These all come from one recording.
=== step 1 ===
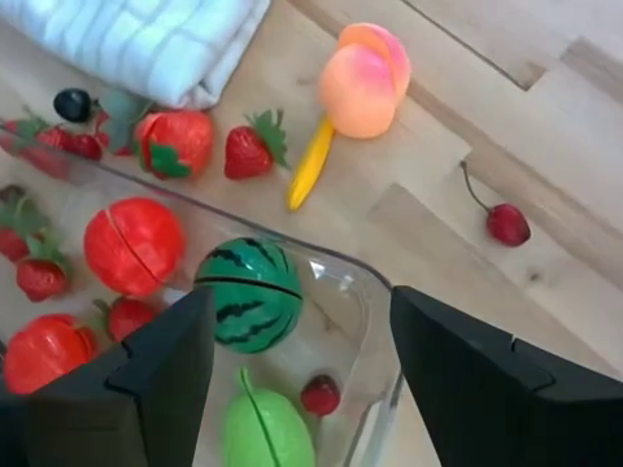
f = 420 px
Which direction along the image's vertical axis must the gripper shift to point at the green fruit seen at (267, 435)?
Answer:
Down
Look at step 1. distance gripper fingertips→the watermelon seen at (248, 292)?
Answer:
104 millimetres
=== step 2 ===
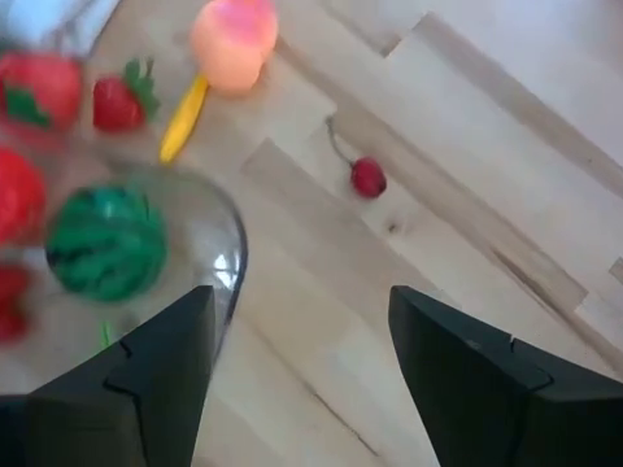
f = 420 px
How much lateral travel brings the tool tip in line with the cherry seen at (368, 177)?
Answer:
Right: 43 millimetres
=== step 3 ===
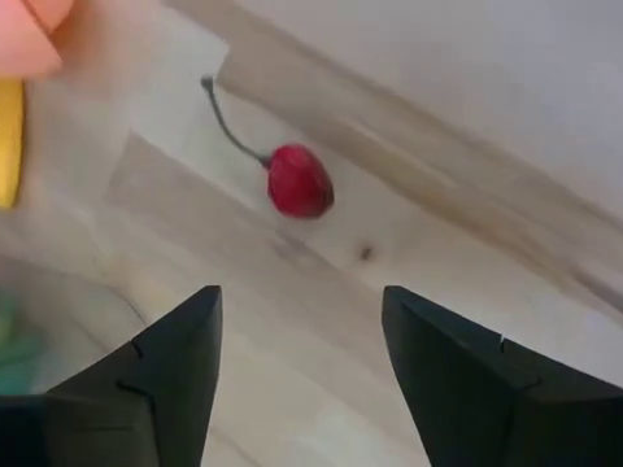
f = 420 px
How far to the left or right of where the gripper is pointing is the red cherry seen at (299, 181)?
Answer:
Left: 3 millimetres
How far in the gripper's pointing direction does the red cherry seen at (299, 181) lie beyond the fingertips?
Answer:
28 millimetres
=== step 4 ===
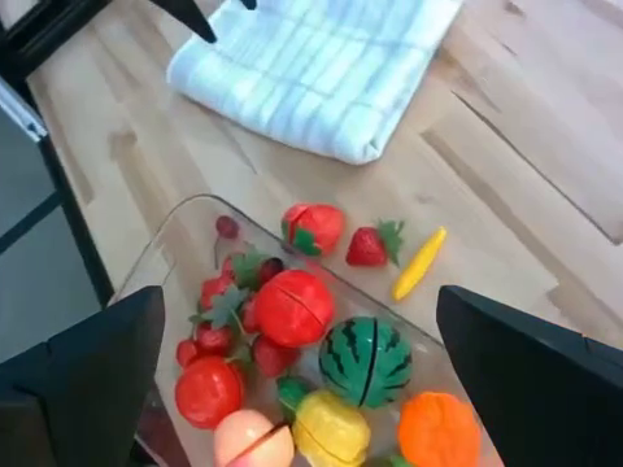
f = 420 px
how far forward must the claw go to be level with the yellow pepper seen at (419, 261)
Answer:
199 millimetres
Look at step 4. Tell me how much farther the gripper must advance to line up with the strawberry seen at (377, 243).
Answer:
203 millimetres
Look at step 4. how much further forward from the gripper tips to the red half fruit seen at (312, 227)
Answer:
213 millimetres
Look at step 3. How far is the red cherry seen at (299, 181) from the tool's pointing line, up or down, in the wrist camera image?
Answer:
Up: 25 millimetres
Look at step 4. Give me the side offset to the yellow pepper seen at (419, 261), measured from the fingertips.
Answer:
Right: 101 millimetres
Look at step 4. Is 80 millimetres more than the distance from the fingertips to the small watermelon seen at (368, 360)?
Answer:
No
